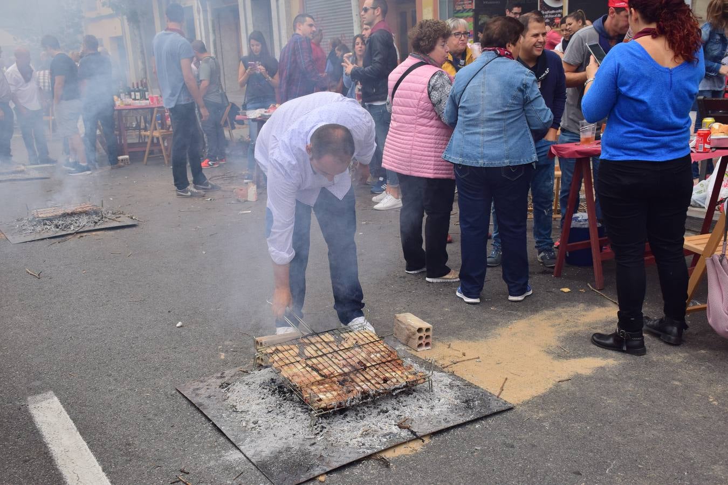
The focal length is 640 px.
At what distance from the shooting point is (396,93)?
4816 mm

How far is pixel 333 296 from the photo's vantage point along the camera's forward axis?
4.51 m

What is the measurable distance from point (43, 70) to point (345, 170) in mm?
10677

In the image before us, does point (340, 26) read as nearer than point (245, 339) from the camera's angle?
No

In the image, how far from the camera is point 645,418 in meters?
2.93

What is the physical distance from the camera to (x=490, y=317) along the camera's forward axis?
4.21 m

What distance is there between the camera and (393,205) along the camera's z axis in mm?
7266

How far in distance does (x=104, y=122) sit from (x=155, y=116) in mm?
857

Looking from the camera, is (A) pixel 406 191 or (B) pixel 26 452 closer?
(B) pixel 26 452

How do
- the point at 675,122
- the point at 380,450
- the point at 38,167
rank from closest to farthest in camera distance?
1. the point at 380,450
2. the point at 675,122
3. the point at 38,167

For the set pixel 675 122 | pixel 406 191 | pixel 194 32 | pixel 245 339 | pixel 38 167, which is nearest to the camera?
pixel 675 122

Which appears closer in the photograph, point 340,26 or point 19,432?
point 19,432

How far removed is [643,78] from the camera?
321 centimetres

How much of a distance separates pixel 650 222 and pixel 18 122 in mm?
11622

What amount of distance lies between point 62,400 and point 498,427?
2215 millimetres

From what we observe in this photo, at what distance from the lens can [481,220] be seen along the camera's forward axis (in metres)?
4.35

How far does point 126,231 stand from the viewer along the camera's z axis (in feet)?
22.1

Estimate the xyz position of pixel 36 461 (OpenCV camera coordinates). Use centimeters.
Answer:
(-143, 96, 278)

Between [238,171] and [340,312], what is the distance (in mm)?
6756

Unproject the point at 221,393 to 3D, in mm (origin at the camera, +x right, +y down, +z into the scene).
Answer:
(-725, 769, 3229)

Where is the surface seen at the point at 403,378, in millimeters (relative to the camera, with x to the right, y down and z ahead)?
(193, 664, 3098)

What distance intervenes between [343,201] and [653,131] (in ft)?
5.58

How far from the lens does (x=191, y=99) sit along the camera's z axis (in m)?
8.00
